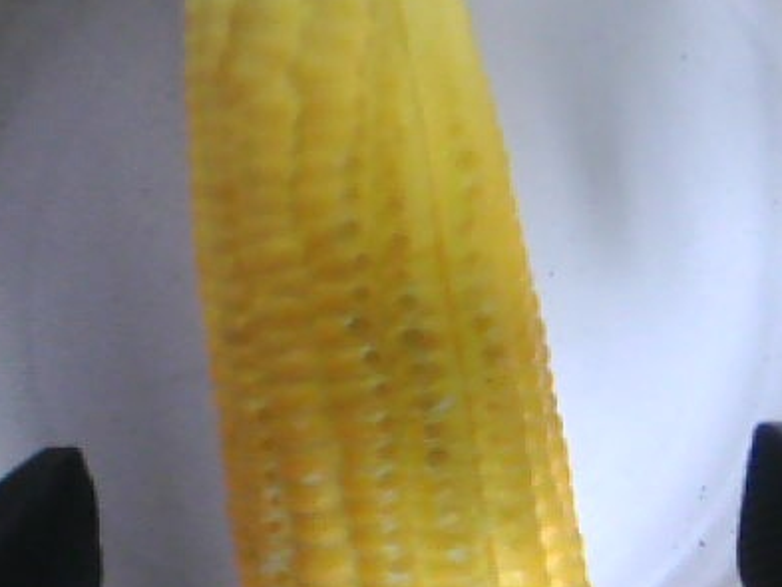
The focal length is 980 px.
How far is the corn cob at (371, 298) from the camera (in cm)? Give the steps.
True size ~ 3.9 cm
Endpoints: (208, 327), (527, 272)
Size in pixels = sqrt((527 - 208)**2 + (327 - 272)**2) = 324 px
Distance from the camera = focal length * true size / size in pixels = 980 * 3.9 / 324 = 11.8 cm
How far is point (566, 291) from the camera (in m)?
0.17
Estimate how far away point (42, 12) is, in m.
0.16
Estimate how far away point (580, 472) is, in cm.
17.3
